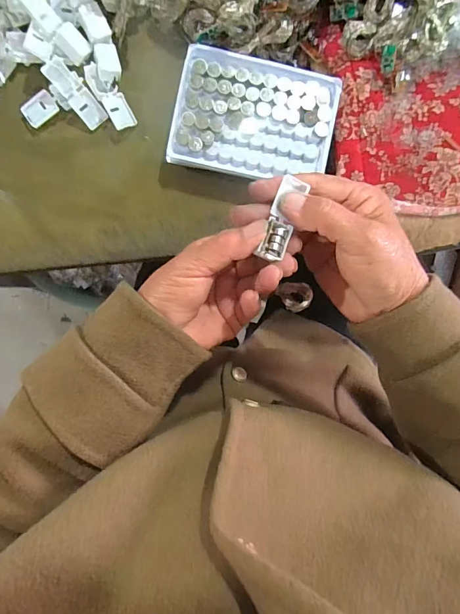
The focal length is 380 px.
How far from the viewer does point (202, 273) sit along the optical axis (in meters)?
0.246

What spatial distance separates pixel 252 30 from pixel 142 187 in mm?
153

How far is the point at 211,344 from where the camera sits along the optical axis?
27.7 cm

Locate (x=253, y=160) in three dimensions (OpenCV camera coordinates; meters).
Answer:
(0.019, -0.121, 0.310)

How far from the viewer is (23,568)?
0.573 feet

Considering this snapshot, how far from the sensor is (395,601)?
16.5cm

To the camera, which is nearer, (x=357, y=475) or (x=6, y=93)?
(x=357, y=475)

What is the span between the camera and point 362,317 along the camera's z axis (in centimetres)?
26.3

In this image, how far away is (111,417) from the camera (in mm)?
247

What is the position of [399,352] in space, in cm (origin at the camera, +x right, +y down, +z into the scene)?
(11.5, 3.1, 25.5)

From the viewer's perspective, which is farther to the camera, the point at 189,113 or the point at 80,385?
the point at 189,113

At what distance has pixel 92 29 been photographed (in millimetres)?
302

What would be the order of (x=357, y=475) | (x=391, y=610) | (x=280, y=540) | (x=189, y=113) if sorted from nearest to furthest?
(x=391, y=610), (x=280, y=540), (x=357, y=475), (x=189, y=113)

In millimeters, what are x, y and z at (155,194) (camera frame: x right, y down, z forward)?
(-65, -98, 327)

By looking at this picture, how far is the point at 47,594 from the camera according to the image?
169 millimetres

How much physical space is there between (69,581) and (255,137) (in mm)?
315

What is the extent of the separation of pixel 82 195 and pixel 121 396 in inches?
6.87

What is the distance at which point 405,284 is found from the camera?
0.236m

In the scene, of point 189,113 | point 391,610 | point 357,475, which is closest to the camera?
point 391,610

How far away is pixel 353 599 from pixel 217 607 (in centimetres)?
6.2

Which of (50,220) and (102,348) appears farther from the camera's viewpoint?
(50,220)

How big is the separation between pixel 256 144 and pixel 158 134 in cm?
8.6

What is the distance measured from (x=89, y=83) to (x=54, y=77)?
0.026 metres
